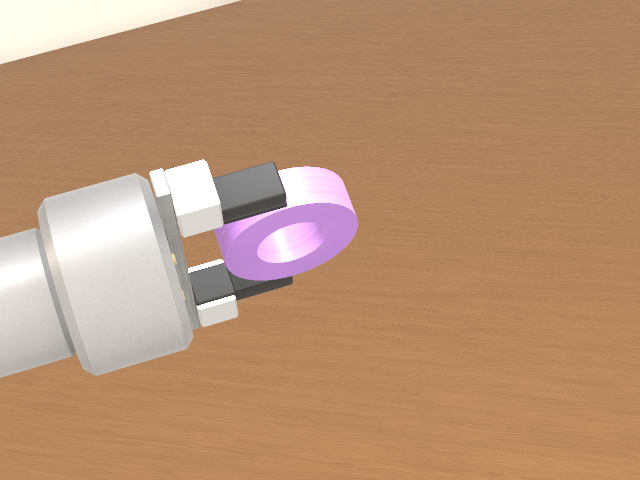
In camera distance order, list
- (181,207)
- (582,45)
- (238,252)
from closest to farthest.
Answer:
(181,207)
(238,252)
(582,45)

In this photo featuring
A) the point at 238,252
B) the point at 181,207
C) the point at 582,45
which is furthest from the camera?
the point at 582,45

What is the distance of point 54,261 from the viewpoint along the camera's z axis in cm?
55.0

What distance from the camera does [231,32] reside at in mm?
3992

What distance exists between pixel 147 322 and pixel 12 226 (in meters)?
2.515

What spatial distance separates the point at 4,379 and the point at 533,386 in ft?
3.086

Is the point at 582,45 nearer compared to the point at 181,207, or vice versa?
the point at 181,207

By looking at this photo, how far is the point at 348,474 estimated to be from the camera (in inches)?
80.42

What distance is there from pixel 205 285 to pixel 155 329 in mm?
65

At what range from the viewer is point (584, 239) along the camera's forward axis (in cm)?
258.7

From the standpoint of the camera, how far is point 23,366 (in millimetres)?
573

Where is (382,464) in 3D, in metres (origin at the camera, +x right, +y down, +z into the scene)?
(0.095, 0.340, 2.053)

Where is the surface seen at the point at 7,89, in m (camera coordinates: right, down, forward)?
(-0.880, -0.424, 3.817)

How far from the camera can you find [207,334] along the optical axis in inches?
97.11

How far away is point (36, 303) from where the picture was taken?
0.557m

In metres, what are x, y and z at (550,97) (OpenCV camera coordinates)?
(0.548, -0.339, 3.225)

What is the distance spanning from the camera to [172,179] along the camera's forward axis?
551 millimetres

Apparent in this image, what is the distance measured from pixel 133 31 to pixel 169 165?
3.541ft

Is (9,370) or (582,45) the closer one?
(9,370)

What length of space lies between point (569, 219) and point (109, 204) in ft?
7.161

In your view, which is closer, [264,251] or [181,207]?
[181,207]

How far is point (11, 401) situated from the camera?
235.7 centimetres

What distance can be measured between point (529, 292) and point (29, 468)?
926 millimetres
